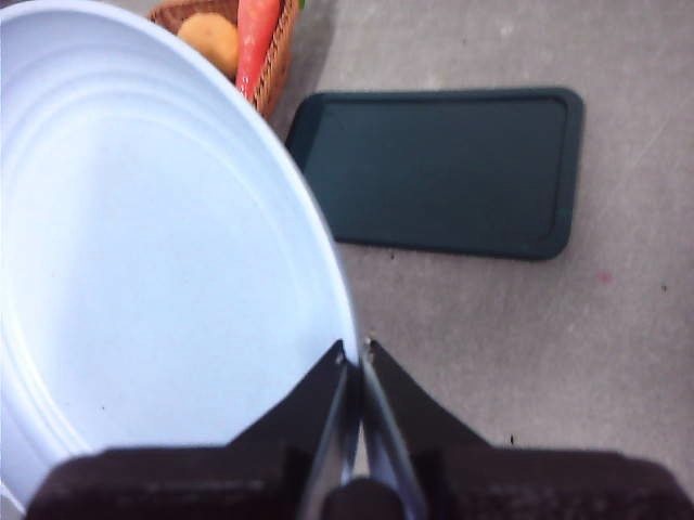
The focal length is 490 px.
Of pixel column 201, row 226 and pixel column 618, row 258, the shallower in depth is pixel column 201, row 226.
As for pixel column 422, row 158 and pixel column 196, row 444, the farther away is pixel column 422, row 158.
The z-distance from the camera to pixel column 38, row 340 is 0.194 m.
